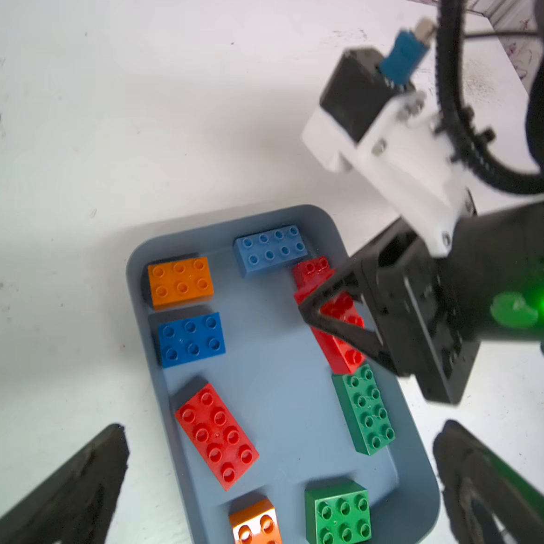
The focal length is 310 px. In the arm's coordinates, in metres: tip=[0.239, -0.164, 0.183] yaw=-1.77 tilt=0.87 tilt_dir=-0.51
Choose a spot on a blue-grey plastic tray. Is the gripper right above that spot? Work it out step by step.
Blue-grey plastic tray: pixel (278, 362)
Spot straight below the gripper: (211, 404)
Offset right in the picture ≈ 0.060 m
Offset up in the picture ≈ 0.031 m
Picture right, in the arm's axes = (cos(yaw), sin(yaw)) = (cos(-1.77), sin(-1.77)) = (-0.198, -0.980)
Picture up, in the arm's axes = (-sin(yaw), cos(yaw)) = (0.980, -0.198)
Move = offset right × picture right + offset up × picture up = 0.060 × (-0.198, -0.980) + 0.031 × (0.980, -0.198) = (0.019, -0.065) m
New position = tip + move = (0.239, -0.164) + (0.019, -0.065) = (0.258, -0.229) m
Distance to move = √(0.019² + (-0.065)²) = 0.068 m
Lined up (within 0.02 m)? 0.068 ≥ 0.02, so no
